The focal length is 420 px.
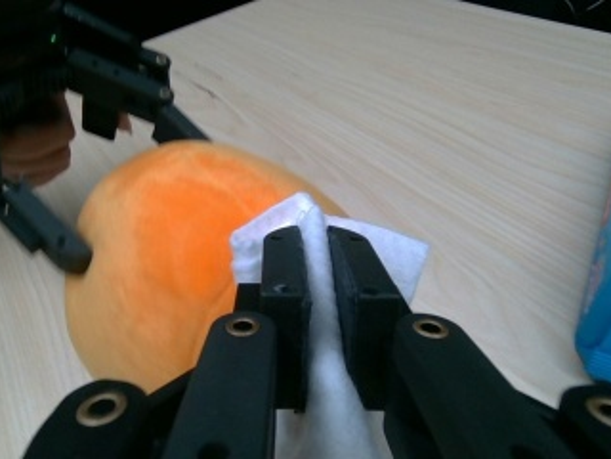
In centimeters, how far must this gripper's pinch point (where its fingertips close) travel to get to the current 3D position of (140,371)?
6.0

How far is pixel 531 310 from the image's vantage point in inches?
8.64

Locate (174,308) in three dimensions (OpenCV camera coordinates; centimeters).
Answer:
(-3.8, 2.3, 11.7)

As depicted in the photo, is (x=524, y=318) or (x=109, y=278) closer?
(x=109, y=278)

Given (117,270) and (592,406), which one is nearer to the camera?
(592,406)

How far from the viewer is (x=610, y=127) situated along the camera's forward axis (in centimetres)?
32.3

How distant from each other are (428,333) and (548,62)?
1.385ft

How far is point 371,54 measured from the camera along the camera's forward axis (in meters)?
0.438

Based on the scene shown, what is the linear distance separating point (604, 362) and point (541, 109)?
0.235 metres

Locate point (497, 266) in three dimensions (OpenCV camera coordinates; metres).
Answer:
(0.106, 0.021, 0.240)

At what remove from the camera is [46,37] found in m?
0.173

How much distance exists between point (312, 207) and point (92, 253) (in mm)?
85

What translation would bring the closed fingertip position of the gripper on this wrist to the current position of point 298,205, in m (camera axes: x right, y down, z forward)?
(-0.001, -0.014, 0.010)

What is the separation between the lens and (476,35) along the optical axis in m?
0.451

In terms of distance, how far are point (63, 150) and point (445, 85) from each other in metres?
0.318

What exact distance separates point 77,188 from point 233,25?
327mm

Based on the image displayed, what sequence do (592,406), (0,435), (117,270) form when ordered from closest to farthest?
(592,406)
(117,270)
(0,435)

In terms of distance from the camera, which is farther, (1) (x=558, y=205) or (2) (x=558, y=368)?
(1) (x=558, y=205)

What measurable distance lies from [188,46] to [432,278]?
415mm

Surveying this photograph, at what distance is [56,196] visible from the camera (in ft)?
1.016

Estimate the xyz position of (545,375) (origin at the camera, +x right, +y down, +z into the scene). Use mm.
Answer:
(108, 66, 196)

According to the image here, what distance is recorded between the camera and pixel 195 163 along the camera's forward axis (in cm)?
15.2

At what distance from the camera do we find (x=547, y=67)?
1.281 feet

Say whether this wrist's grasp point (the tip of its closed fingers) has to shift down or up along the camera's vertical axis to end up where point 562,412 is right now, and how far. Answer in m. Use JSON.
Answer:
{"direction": "down", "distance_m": 0.017}

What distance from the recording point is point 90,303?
14.5cm

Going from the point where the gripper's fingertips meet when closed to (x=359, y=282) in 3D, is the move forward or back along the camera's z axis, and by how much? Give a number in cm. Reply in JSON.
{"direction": "back", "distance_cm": 3.3}

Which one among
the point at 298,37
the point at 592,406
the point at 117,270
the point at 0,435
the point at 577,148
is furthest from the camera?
the point at 298,37
